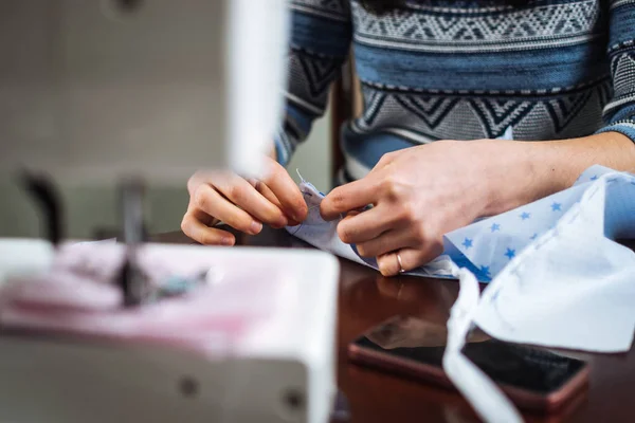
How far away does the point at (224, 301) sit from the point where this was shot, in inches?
21.1
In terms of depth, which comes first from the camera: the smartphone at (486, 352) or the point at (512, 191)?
smartphone at (486, 352)
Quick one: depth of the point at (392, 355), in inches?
22.8
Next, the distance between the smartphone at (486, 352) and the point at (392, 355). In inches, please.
2.3
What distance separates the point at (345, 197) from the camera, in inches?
28.9
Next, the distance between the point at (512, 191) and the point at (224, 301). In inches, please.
12.3
